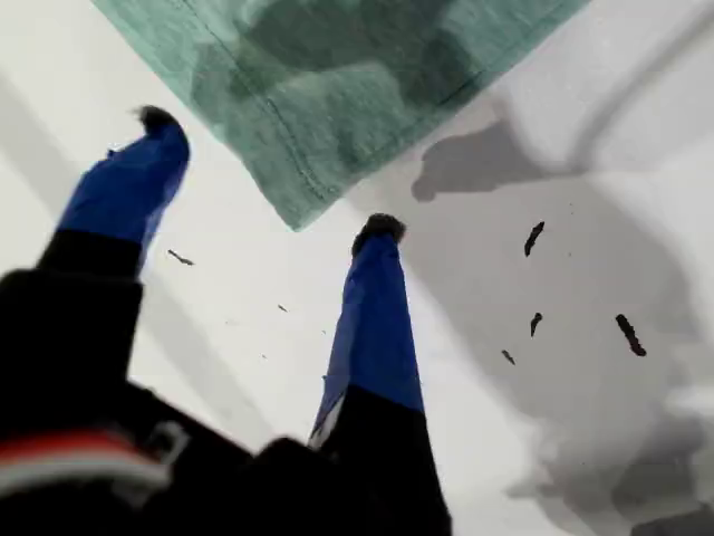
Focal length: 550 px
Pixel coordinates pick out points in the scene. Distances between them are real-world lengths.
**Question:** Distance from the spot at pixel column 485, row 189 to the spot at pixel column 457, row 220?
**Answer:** Just about 0.014 meters.

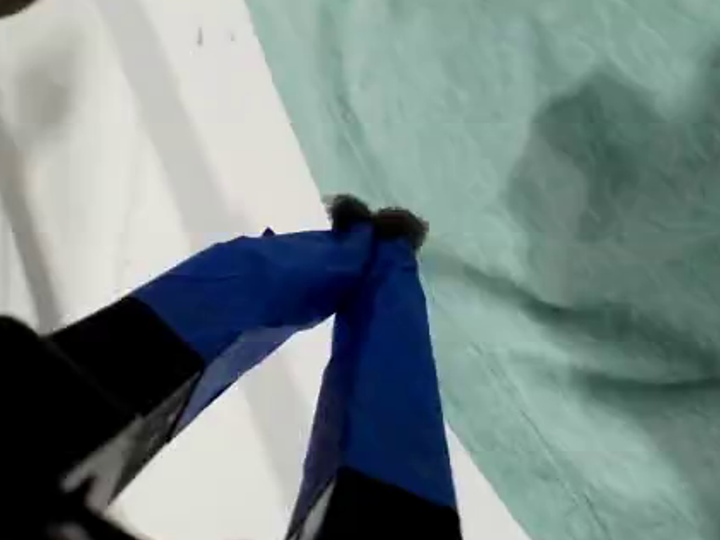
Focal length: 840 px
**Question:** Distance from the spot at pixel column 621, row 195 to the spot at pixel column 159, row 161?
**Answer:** Just about 0.218 meters.

